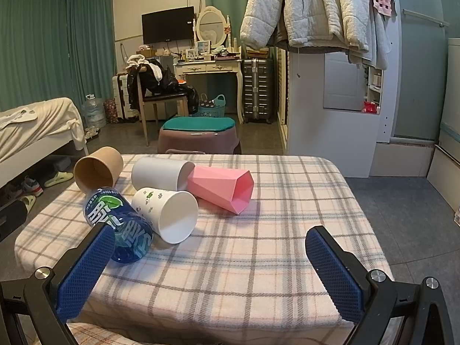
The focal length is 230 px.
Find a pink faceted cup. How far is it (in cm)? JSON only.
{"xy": [223, 189], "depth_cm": 33.6}
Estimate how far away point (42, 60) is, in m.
2.49
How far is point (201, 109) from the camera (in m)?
2.05
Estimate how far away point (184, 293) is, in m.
0.22
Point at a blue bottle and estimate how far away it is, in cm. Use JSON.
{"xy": [119, 227], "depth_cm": 23.9}
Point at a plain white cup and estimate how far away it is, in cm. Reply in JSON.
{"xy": [162, 172], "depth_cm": 36.7}
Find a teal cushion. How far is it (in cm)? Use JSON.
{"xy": [198, 124], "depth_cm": 96.6}
